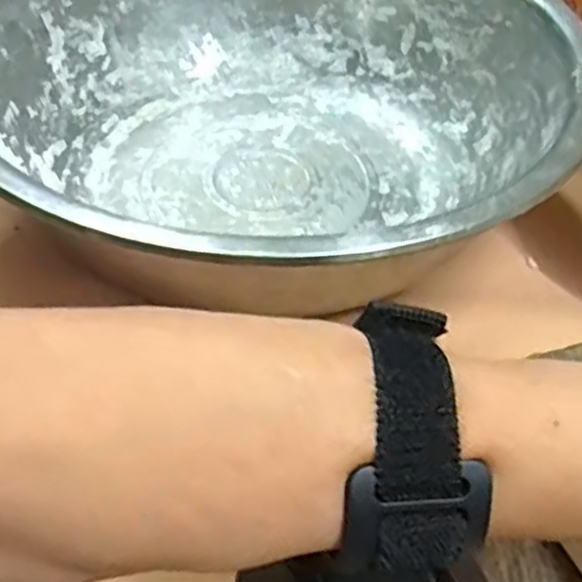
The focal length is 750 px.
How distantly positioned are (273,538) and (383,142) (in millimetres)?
380

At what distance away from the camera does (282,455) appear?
166 millimetres

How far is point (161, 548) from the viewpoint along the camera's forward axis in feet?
0.54

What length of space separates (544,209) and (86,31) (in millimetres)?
318

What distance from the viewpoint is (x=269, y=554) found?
0.17 metres

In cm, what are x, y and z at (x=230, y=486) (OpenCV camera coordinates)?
(-1.3, 4.3, 16.3)

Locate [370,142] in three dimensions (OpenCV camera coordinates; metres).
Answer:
(0.054, -0.101, 0.510)

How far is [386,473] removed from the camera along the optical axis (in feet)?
0.57

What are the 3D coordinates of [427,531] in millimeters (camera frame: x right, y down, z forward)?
(32, 57, 178)

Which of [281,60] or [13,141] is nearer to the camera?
[13,141]

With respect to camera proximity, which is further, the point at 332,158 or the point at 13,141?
the point at 332,158

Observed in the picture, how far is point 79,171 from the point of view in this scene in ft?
1.54

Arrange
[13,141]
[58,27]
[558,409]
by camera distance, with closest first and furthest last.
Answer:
1. [558,409]
2. [13,141]
3. [58,27]

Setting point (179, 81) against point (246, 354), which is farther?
point (179, 81)

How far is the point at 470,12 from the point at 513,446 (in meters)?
0.38

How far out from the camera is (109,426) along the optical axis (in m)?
0.16

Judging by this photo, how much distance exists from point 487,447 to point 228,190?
0.32m

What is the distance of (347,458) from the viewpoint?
0.562 feet

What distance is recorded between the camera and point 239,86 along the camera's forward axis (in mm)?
546

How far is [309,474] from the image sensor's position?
169mm

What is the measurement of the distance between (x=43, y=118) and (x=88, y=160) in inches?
1.45

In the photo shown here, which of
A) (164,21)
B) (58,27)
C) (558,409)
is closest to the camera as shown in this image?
(558,409)
